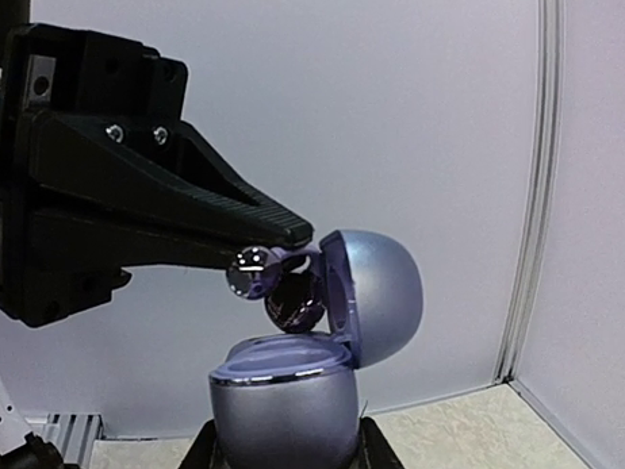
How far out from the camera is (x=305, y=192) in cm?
61.9

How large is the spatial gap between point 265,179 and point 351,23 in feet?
0.771

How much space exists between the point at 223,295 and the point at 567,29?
662 mm

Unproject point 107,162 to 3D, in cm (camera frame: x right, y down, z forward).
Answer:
(-5.3, -1.8, 11.1)

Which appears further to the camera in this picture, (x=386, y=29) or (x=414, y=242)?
(x=414, y=242)

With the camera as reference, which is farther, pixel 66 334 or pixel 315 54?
pixel 66 334

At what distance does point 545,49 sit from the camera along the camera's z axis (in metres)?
0.626

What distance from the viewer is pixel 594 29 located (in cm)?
54.1

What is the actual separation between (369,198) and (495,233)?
0.239 m

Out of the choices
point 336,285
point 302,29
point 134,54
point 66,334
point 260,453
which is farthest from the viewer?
point 66,334

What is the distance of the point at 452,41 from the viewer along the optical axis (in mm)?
598

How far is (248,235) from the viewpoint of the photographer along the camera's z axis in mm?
114

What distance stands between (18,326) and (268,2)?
1.903 ft

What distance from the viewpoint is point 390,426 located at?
2.227 feet

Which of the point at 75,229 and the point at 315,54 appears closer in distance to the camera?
the point at 75,229

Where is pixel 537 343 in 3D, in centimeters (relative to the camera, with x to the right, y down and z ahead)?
(39.8, 19.7, 73.8)

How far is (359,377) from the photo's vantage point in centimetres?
74.4

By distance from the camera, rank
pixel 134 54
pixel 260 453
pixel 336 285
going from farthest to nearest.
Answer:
pixel 134 54, pixel 336 285, pixel 260 453

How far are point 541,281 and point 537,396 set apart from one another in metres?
0.206

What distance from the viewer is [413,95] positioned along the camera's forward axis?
610mm

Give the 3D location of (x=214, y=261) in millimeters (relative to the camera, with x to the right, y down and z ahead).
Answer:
(-25, 7, 115)

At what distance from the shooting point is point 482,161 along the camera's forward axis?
67.0 cm
